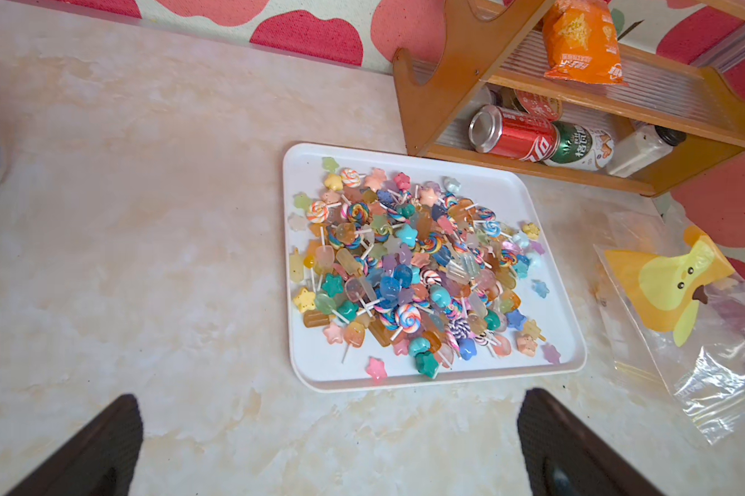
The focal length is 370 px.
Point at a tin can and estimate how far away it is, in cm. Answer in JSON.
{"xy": [508, 133], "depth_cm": 51.5}
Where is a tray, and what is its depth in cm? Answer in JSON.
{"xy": [493, 188], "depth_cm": 56.0}
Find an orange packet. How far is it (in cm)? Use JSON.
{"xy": [579, 26], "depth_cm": 44.6}
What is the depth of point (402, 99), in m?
0.578
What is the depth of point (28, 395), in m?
0.291
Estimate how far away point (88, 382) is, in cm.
30.7
